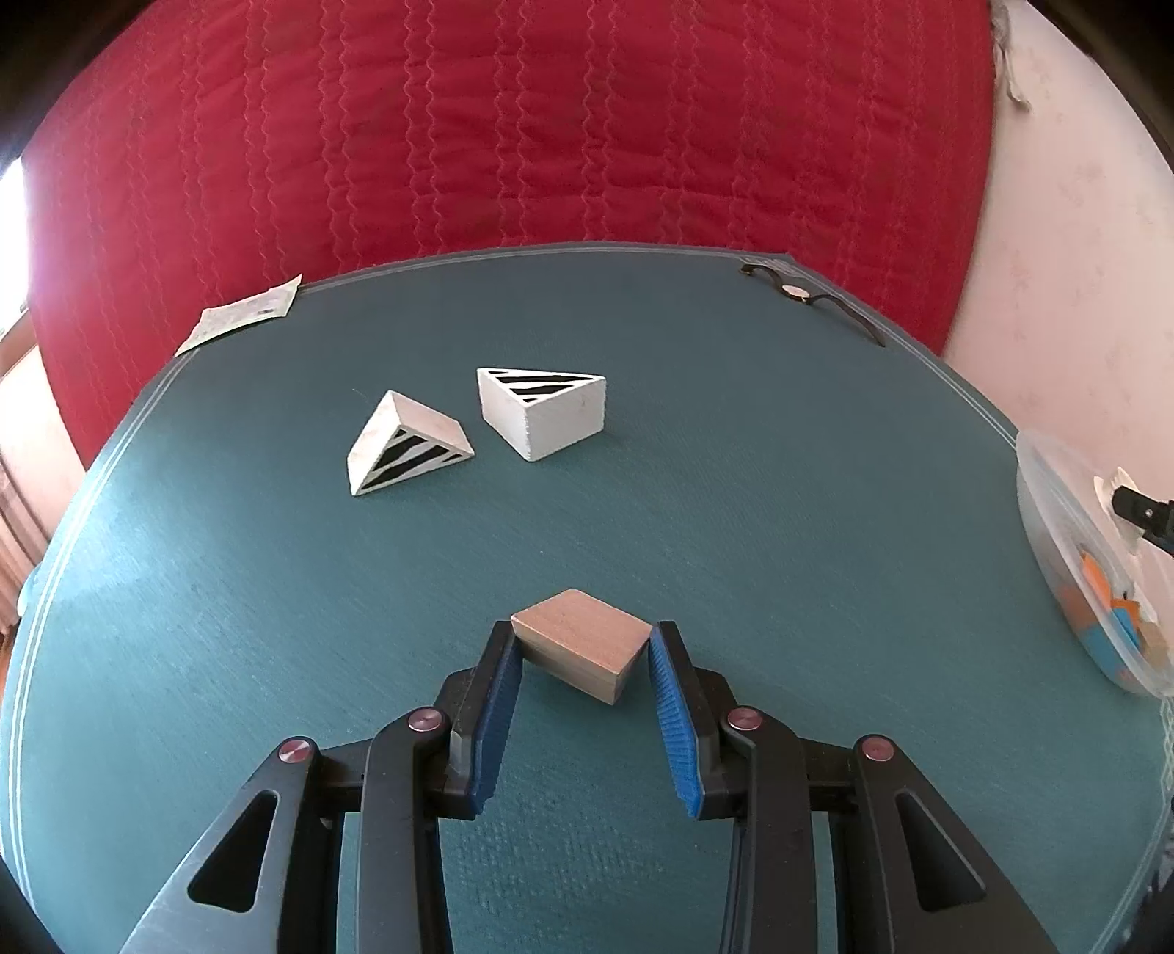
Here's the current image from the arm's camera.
Query: With the gripper opened to 0.05 m, will the plain wooden block fit between the fingers? (Y/N)
Result: Y
Query: distance camera the wristwatch
Result: 0.384 m
Query: I need the actual distance from the teal table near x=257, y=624 to the paper slip near x=243, y=316, not the on-screen one.
Result: 0.393 m
